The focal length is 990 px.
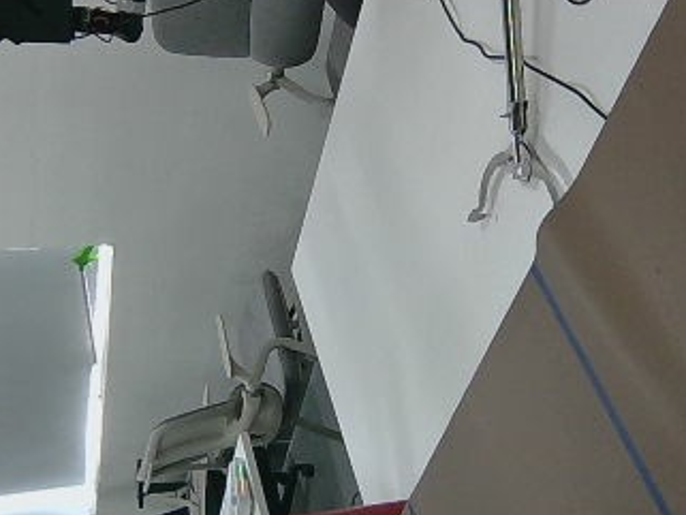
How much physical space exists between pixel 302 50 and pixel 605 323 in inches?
71.82

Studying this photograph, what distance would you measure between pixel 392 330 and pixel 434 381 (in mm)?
141

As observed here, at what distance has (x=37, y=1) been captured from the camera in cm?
120.5

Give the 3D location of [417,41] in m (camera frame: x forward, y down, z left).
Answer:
(1.272, -0.280, -0.097)

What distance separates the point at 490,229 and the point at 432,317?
20.0 centimetres

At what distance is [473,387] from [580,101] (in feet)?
0.963

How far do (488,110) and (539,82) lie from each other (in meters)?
0.107

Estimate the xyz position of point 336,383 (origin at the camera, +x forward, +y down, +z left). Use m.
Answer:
(1.639, 0.208, 0.011)

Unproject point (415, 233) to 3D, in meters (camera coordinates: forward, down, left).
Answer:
(1.312, -0.031, -0.096)

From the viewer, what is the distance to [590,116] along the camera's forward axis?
3.040 ft

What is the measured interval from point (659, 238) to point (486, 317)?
1.522ft

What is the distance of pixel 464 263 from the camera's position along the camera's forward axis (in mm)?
1184

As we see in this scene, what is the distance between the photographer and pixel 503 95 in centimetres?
107.4

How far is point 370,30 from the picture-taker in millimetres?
1414

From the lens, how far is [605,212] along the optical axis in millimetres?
741

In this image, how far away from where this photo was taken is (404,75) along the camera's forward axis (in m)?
1.313

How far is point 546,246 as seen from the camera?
0.817 meters

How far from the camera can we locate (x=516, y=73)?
3.304 feet
